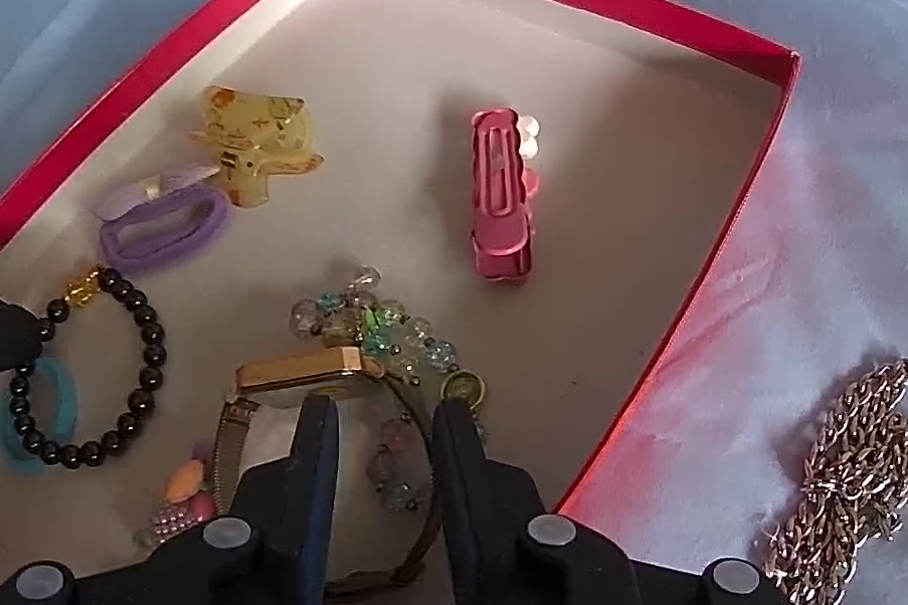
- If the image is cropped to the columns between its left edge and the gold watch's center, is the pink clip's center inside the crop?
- No.
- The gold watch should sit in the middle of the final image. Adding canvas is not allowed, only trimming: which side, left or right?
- Right.
